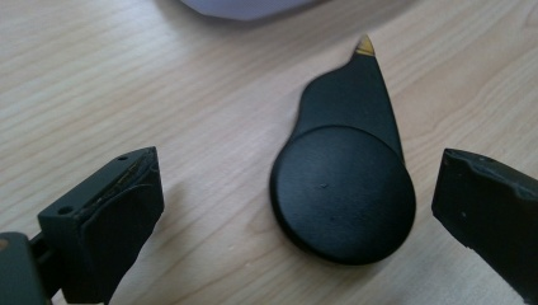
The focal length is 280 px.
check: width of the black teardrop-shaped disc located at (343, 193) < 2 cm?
no
